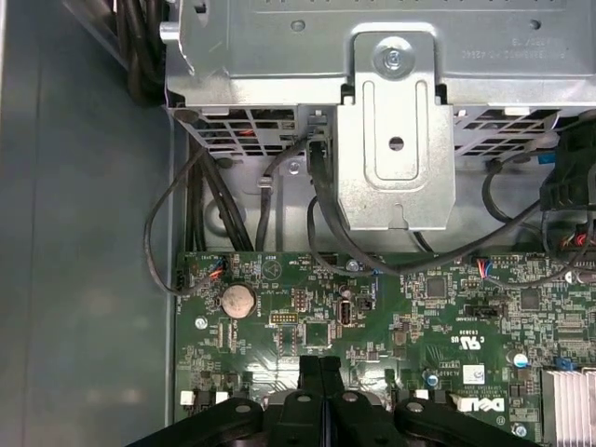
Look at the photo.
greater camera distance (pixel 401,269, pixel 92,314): pixel 401,269
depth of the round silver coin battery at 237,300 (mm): 224
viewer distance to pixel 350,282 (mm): 230
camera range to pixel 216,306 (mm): 230
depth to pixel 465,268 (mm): 229
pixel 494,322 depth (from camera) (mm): 226
